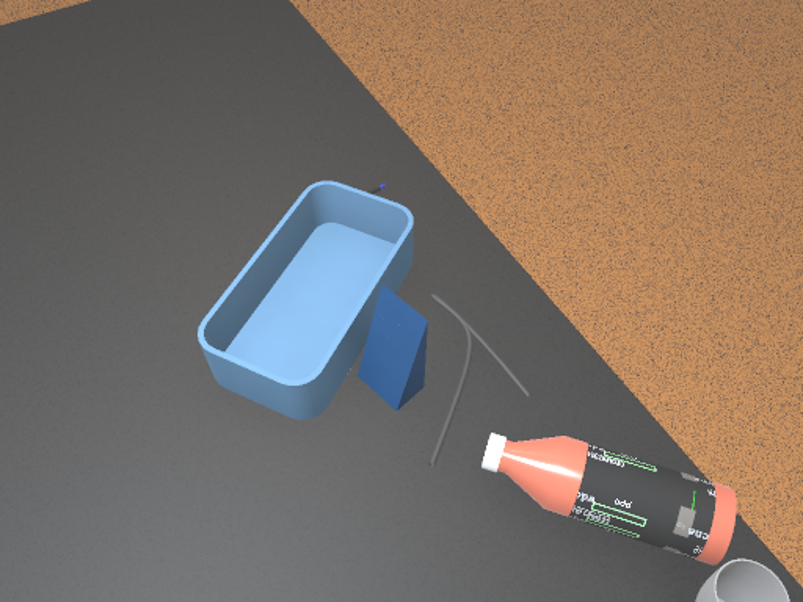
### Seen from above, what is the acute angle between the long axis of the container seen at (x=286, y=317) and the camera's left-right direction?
Around 65 degrees.

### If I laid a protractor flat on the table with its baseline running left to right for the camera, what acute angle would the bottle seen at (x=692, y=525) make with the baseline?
Around 20 degrees.

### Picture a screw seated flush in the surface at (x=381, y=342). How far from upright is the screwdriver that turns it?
Around 72 degrees.

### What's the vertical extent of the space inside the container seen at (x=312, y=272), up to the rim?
Around 58 mm.

